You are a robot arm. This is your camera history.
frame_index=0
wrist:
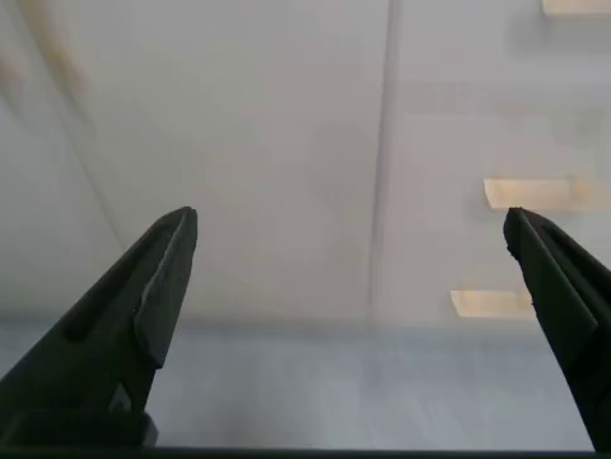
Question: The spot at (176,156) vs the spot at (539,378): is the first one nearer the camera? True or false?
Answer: True.

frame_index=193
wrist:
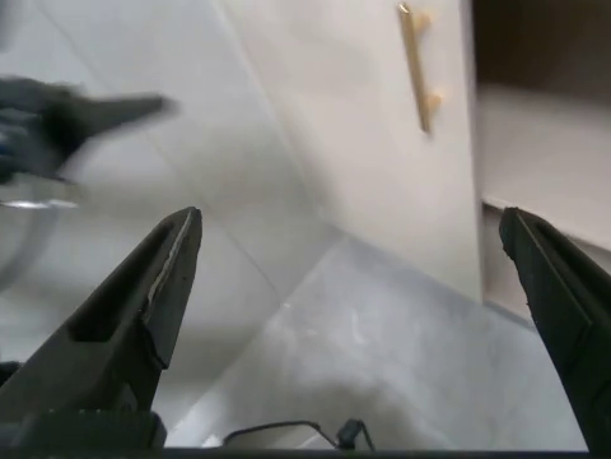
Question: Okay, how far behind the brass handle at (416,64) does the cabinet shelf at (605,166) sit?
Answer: 11.6 cm.

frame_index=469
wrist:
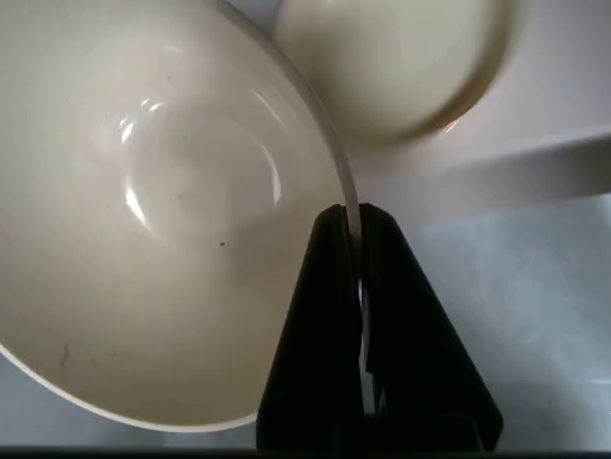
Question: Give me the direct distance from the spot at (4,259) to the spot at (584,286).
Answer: 61.5 cm.

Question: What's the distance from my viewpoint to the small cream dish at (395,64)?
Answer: 26.2 cm.

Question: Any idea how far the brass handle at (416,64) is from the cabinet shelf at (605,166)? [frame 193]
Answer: 31.9 cm.

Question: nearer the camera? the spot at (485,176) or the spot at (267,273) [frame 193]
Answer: The spot at (485,176).

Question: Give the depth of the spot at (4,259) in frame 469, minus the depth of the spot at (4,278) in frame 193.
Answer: -47.7 cm.

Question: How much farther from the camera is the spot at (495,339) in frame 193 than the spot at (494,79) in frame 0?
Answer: 35.8 cm.

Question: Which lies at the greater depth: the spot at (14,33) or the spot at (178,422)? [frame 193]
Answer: The spot at (178,422).

